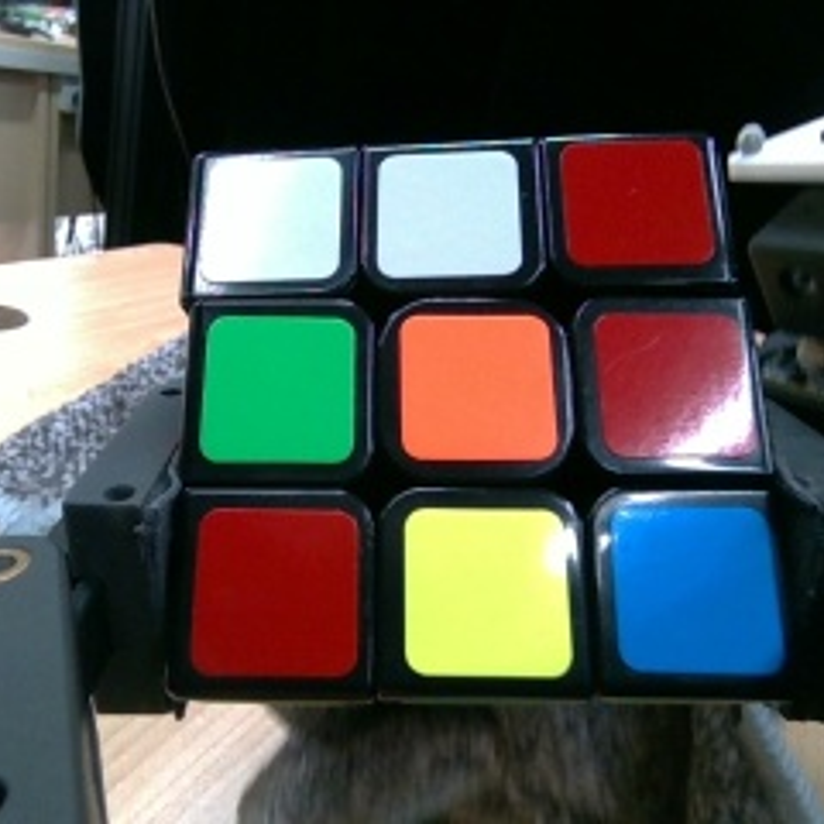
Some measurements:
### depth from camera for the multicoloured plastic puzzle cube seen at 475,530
7.7 cm

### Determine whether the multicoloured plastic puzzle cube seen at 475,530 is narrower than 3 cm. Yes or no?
no

